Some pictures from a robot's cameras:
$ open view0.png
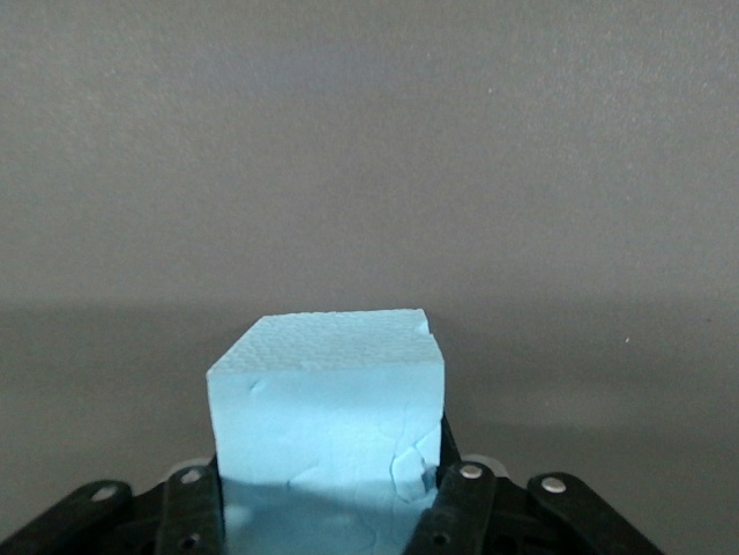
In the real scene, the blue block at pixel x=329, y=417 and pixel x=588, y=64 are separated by 14 cm, point to point.
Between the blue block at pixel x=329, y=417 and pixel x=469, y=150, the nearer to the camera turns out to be the blue block at pixel x=329, y=417.
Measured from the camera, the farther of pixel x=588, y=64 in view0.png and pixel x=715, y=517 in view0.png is pixel x=715, y=517 in view0.png.
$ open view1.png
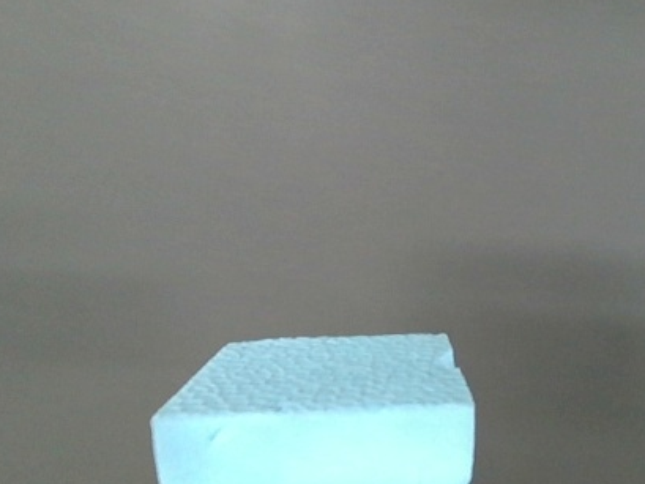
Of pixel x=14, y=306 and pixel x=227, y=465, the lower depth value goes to pixel x=227, y=465.
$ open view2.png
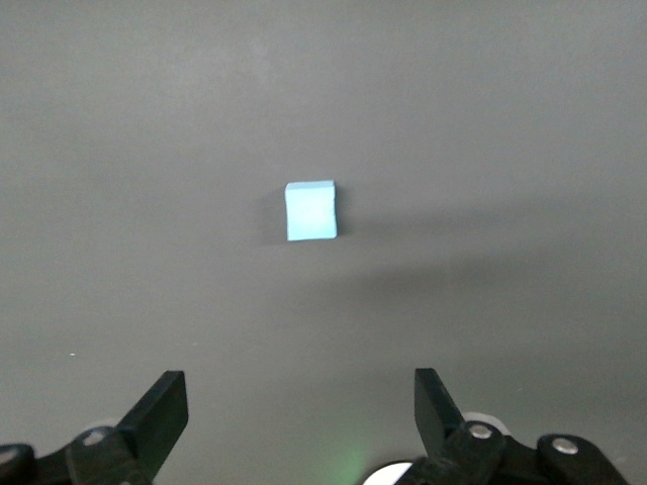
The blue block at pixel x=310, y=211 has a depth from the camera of 46 cm.
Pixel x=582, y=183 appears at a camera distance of 52 cm.
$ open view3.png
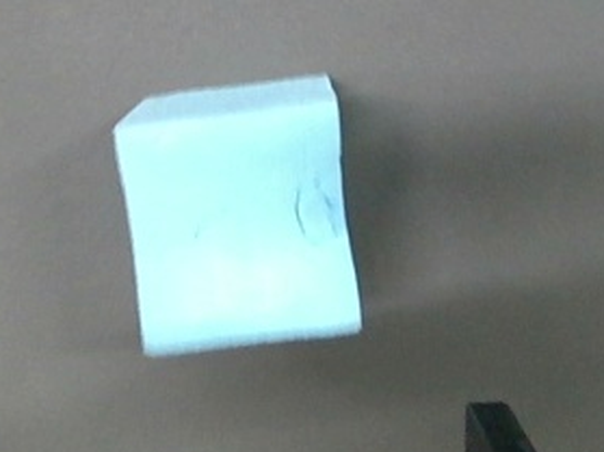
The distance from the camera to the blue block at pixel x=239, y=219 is 20 cm.
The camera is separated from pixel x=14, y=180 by 27 cm.
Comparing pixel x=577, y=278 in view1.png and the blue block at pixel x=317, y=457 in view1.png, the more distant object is pixel x=577, y=278 in view1.png.
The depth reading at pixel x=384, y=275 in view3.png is 28 cm.
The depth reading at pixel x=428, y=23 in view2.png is 46 cm.
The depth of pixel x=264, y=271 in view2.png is 55 cm.
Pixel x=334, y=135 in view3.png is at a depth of 20 cm.
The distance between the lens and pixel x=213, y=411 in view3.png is 29 cm.
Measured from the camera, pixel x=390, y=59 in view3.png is 26 cm away.
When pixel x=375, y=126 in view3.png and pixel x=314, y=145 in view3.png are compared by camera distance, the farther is pixel x=375, y=126 in view3.png.
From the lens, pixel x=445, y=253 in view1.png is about 42 cm away.
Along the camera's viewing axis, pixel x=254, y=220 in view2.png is 53 cm out.
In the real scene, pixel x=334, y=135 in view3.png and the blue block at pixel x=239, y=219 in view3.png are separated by 3 cm, point to point.
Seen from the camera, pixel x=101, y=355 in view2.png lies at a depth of 59 cm.
